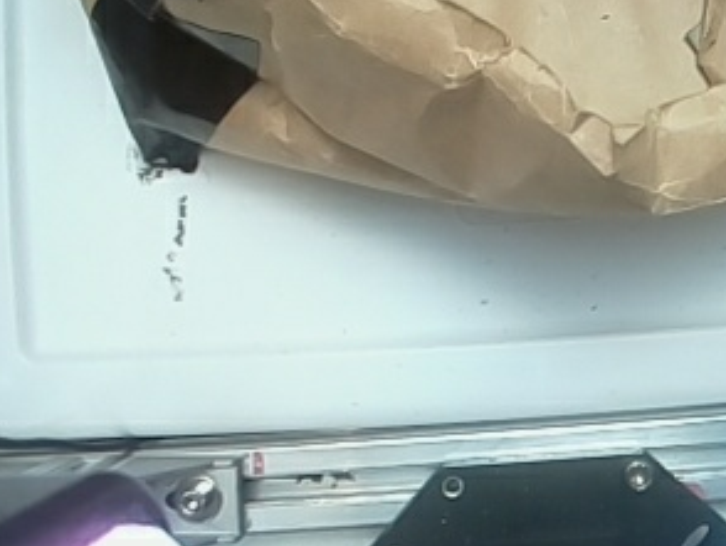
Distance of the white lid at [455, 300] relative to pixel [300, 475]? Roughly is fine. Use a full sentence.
The distance separating pixel [300, 475] and the white lid at [455, 300] is roughly 81 mm.

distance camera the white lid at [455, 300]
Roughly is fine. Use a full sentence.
The z-distance from the camera to the white lid at [455, 300] is 280 mm.

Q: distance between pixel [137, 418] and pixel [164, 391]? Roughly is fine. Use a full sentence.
Pixel [137, 418] and pixel [164, 391] are 14 mm apart.

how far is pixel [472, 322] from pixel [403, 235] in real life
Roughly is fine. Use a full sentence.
As the crow flies, pixel [403, 235] to pixel [472, 322] is 38 mm.

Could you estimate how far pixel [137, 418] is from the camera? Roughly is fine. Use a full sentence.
From the viewpoint of this photo, pixel [137, 418] is 294 mm away.

